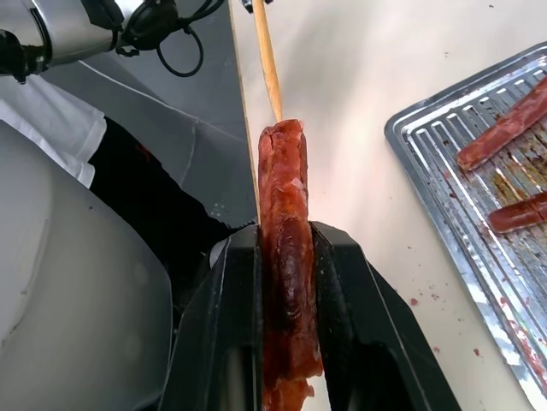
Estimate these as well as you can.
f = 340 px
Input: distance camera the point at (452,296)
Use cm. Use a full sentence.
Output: The depth of the point at (452,296) is 22.2 cm.
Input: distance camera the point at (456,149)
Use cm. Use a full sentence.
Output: The depth of the point at (456,149) is 24.6 cm.
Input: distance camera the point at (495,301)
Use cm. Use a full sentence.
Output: The depth of the point at (495,301) is 20.0 cm.
